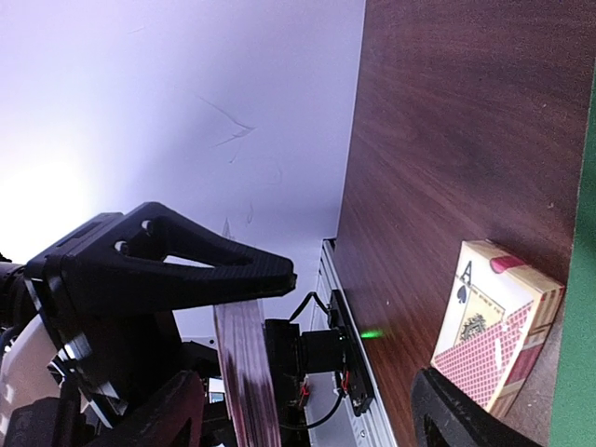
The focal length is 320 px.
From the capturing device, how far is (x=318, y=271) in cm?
63.4

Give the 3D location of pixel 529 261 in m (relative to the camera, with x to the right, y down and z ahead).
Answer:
(0.118, 0.021, 0.135)

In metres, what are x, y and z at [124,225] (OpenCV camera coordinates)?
(-0.072, 0.002, 0.113)

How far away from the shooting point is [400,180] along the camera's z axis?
0.946ft

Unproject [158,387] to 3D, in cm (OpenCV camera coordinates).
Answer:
(-7.4, 8.6, 13.6)

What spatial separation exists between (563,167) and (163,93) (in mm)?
480

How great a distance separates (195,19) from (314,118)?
0.768 ft

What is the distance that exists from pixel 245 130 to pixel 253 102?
0.046 meters

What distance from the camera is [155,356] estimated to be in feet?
0.452

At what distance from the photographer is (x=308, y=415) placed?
746mm

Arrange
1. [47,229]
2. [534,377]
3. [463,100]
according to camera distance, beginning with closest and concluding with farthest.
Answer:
[534,377], [463,100], [47,229]

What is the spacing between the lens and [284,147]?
48.7cm

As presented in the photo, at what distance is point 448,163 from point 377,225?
14.7 cm

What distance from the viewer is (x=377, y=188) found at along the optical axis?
34.6cm

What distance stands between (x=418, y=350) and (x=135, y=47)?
0.520 metres

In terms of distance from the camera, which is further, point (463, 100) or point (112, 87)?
point (112, 87)

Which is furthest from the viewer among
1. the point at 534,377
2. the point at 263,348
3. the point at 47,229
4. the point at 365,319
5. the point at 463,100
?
the point at 47,229

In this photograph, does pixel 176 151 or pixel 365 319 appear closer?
pixel 365 319

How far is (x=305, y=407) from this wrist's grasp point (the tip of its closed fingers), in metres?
0.855

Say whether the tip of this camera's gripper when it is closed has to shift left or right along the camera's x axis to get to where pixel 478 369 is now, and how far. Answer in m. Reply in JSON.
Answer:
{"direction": "right", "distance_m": 0.095}

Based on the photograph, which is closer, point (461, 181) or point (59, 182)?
point (461, 181)

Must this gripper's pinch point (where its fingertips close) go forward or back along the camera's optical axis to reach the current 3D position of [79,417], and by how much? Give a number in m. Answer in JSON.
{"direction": "back", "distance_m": 0.020}

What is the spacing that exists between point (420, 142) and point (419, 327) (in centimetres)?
15.8

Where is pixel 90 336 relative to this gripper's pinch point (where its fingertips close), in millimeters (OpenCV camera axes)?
(-80, -12, 2)

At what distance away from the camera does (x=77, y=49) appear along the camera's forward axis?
35.0 cm

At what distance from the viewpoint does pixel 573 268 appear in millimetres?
104

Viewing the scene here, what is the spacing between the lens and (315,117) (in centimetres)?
46.1
